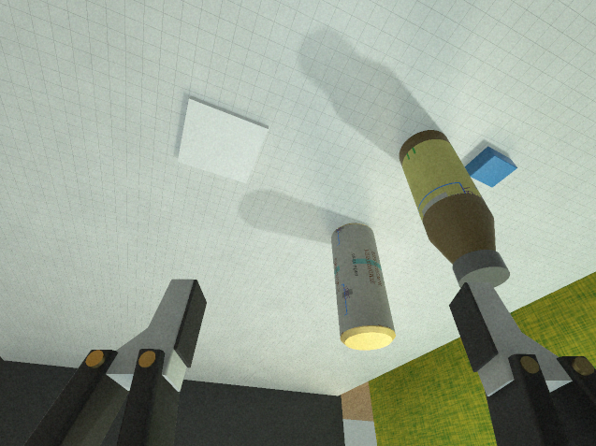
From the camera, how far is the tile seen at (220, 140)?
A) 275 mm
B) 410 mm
A
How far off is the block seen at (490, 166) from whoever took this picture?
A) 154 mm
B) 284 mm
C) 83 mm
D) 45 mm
B
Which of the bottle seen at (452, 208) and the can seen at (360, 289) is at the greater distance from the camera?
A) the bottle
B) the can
B
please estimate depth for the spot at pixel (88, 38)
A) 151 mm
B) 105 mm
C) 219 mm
C
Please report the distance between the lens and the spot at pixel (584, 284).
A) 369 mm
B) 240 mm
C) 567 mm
C
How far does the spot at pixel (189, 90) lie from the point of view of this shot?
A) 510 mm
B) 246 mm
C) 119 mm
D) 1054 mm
B
